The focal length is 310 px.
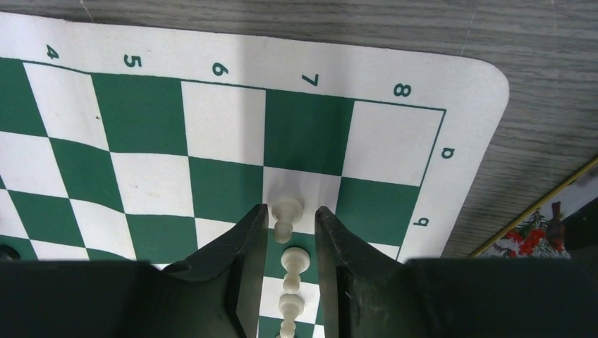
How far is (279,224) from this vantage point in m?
0.147

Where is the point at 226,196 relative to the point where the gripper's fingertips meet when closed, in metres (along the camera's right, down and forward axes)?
(-0.032, -0.006, 0.007)

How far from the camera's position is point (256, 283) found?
10.4 cm

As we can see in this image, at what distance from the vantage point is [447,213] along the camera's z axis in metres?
0.147

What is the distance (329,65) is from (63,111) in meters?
0.125

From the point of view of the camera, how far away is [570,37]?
10.7cm

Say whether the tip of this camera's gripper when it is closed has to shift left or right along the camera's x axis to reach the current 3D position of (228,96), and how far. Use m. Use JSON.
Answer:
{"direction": "left", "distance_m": 0.026}

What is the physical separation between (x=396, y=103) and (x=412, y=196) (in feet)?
0.152

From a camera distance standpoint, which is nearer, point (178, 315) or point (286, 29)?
point (178, 315)

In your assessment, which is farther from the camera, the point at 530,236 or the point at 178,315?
the point at 530,236

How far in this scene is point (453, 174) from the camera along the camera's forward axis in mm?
137

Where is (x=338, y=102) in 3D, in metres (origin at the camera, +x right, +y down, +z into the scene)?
(0.018, -0.029, 0.127)

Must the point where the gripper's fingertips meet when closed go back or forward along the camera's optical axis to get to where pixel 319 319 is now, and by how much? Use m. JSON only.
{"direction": "forward", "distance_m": 0.046}

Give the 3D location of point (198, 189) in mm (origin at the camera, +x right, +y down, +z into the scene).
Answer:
(-50, 9, 156)

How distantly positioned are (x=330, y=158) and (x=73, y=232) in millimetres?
160

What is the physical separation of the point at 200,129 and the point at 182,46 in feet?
0.117

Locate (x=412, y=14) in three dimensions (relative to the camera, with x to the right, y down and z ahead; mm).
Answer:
(43, -57, 109)

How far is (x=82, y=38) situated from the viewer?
0.410 feet

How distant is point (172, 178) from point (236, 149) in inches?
1.55

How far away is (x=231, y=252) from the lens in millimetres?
84

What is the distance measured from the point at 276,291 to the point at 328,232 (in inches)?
4.06

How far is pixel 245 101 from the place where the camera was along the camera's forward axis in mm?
131

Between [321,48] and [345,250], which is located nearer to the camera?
[345,250]

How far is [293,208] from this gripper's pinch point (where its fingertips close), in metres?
0.002

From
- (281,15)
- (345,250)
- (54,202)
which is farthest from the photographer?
(54,202)

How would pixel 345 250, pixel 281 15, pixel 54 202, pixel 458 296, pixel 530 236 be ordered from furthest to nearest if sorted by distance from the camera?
pixel 54 202
pixel 530 236
pixel 281 15
pixel 345 250
pixel 458 296

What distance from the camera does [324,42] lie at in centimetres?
11.6
